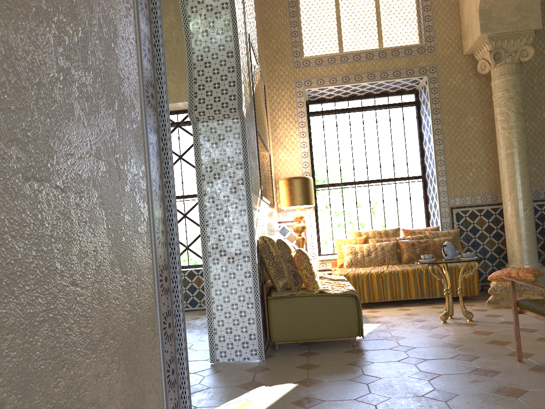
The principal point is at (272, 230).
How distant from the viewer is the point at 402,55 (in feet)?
35.5

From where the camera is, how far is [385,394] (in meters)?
4.39

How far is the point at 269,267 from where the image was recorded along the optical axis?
21.7 feet

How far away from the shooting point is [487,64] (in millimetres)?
10104

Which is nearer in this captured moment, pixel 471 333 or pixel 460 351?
pixel 460 351

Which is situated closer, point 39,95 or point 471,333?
point 39,95

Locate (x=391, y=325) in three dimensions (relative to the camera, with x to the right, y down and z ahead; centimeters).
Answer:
(193, 152, 760)

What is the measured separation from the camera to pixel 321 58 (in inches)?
432

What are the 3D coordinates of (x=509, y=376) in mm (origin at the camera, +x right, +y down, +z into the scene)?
(2309, 1424, 4600)

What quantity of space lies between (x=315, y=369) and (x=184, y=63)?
8.49 metres

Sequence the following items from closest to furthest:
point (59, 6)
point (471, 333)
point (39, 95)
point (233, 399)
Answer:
point (39, 95), point (59, 6), point (233, 399), point (471, 333)

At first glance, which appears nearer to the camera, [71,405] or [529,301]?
[71,405]

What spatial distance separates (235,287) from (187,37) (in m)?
3.26

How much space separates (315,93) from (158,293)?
391 inches

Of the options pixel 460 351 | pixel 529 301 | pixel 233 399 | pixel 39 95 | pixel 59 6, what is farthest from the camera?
pixel 460 351

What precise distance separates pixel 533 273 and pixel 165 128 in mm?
7821

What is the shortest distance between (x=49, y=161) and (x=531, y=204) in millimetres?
10238

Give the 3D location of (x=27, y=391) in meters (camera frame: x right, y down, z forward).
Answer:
(-0.64, 0.42, 1.23)

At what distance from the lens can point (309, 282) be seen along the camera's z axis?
6.42 m

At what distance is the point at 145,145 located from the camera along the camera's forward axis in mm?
2280

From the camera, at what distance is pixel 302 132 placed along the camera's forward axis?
1098cm

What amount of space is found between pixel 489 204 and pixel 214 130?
23.8 feet

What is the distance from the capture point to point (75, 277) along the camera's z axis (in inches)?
59.8
